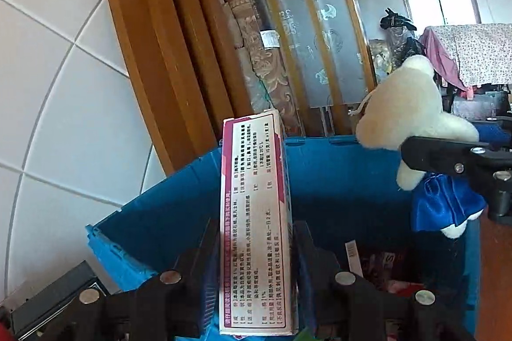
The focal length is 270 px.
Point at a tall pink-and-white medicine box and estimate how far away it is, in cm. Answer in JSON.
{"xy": [254, 177], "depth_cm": 11.2}
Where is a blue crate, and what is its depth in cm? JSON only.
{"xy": [349, 181], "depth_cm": 49.6}
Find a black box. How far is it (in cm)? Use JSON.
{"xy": [54, 300], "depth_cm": 40.9}
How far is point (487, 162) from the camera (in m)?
0.092
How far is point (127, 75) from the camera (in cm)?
82.7
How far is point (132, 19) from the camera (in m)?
0.716
